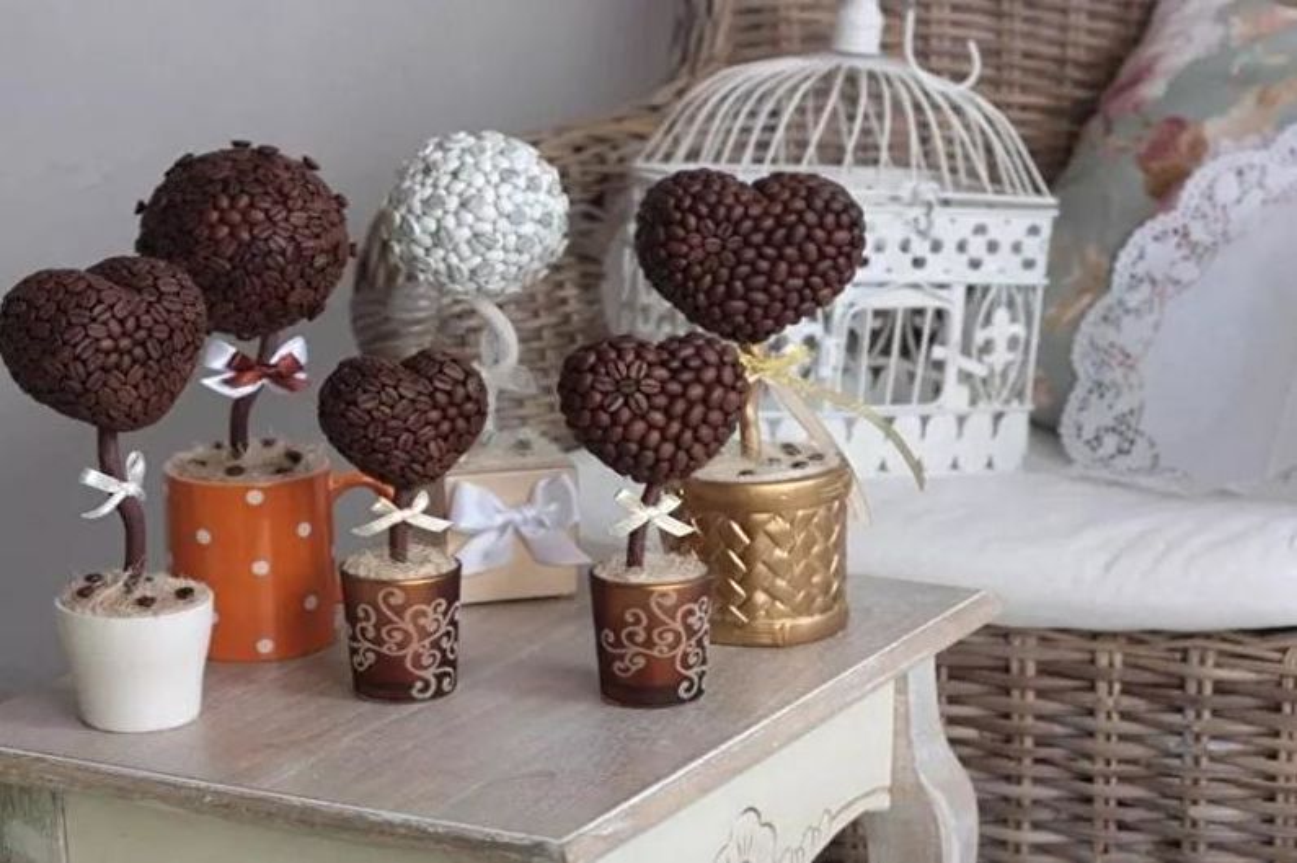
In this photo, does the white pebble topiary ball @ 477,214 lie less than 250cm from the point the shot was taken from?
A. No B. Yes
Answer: B
